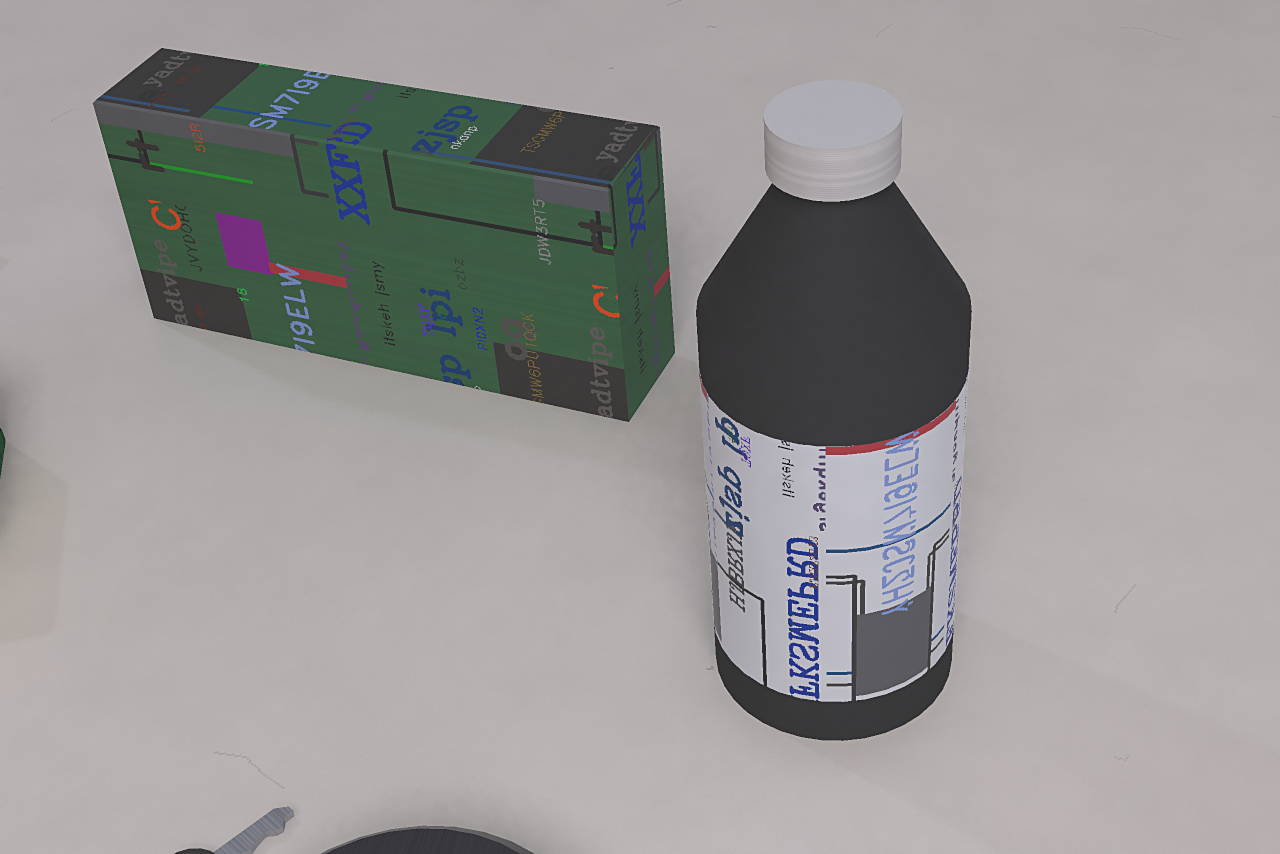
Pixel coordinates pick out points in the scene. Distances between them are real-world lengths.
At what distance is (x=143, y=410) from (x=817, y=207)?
0.969ft

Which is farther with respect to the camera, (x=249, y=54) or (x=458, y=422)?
(x=249, y=54)

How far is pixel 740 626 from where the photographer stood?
0.471 m

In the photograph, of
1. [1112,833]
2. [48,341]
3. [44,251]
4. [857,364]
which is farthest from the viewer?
[44,251]

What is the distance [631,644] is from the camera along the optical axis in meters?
0.513

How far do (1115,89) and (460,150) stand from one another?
30.5 centimetres

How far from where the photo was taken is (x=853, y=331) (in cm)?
40.6

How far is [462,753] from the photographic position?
1.595 ft

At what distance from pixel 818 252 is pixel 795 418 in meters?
0.038

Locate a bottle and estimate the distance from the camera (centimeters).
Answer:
[833,429], 41.5 centimeters

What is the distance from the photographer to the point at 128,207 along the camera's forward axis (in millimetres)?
622

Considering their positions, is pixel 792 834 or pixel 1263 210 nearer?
pixel 792 834

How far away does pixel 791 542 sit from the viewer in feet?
1.444

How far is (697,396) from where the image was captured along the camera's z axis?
0.598m

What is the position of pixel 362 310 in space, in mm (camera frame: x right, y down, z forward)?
(-91, -38, 606)

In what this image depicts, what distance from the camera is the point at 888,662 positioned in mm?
465

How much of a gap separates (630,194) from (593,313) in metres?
0.039

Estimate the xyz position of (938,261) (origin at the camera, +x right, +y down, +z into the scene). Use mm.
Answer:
(68, -38, 419)
